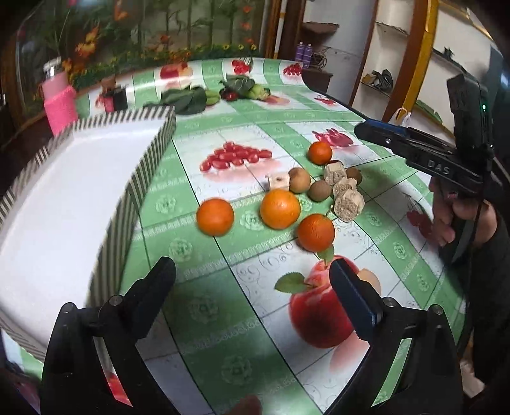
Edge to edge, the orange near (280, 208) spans 33 mm.
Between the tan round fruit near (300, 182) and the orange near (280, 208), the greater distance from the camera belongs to the tan round fruit.
